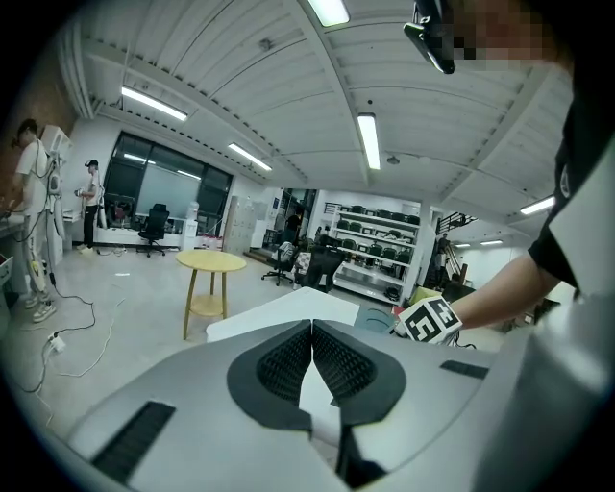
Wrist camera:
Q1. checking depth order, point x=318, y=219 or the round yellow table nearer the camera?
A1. Pretty sure it's the round yellow table.

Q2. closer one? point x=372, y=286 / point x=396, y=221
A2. Point x=396, y=221, by the look of it.

